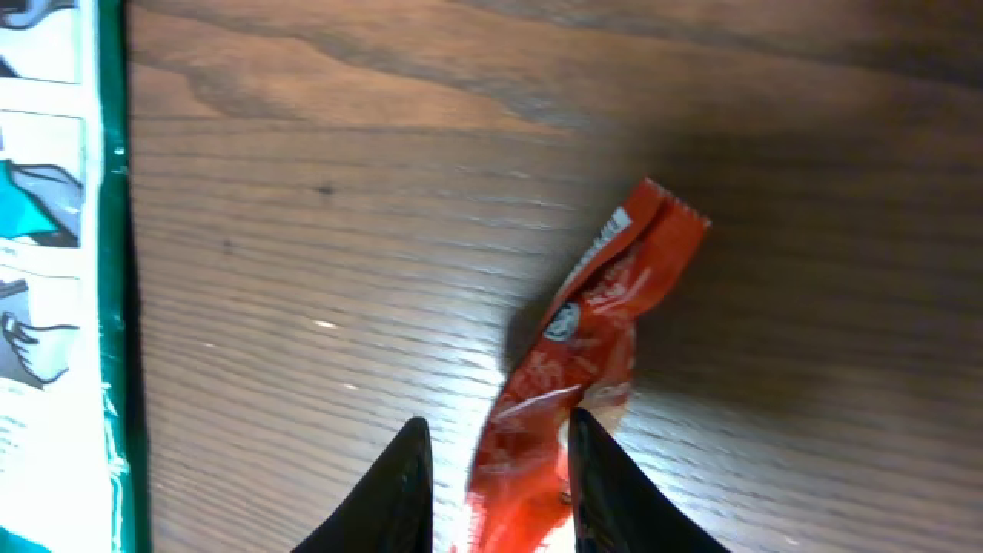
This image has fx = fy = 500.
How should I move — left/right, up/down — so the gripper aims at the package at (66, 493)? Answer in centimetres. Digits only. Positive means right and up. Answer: (-13.9, -6.3)
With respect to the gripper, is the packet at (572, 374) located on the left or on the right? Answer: right
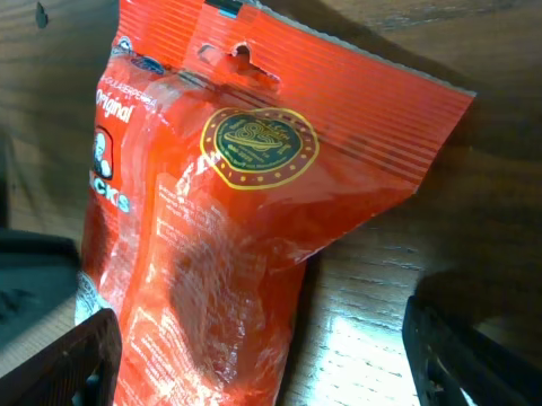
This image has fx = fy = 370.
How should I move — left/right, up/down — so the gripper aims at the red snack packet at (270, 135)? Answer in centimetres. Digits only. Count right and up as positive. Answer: (+0.4, +4.9)
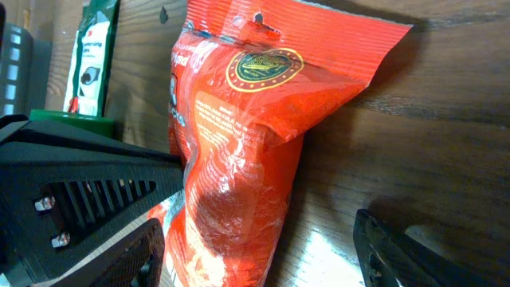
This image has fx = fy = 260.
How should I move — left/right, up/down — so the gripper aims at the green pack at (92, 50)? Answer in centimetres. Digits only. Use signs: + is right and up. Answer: (-18.3, +4.5)
